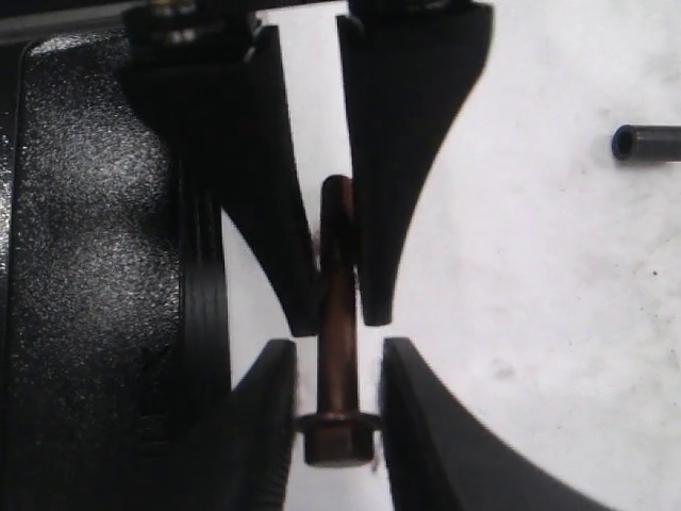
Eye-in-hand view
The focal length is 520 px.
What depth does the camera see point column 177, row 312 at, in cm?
Approximately 21.2 cm.

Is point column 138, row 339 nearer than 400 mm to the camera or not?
yes

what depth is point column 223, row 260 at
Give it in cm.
22.2 cm.

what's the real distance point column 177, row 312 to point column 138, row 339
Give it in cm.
1.7 cm or so.

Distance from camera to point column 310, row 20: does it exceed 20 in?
no

